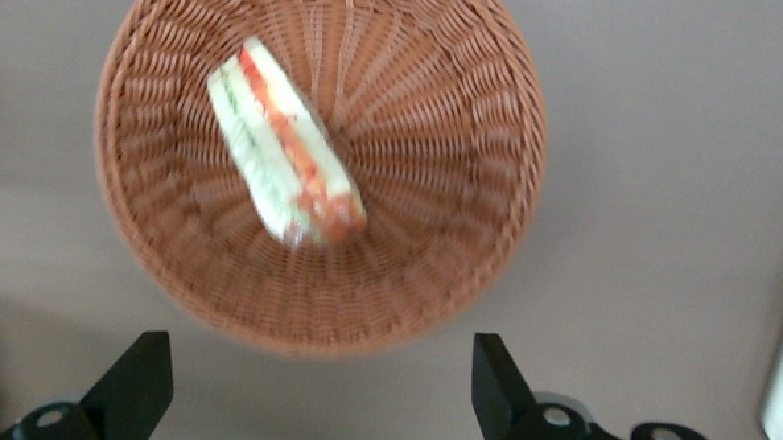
**Please check if the fingers are aligned to the sandwich within 3 centimeters. Answer yes or no.**
No

**Along the hand's own axes, what displacement gets it to the basket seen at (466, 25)? Round it.**
8 centimeters right; 12 centimeters up; 19 centimeters forward

**Give the along-axis distance from the fingertip plane to the sandwich. Round it.**
13 centimeters

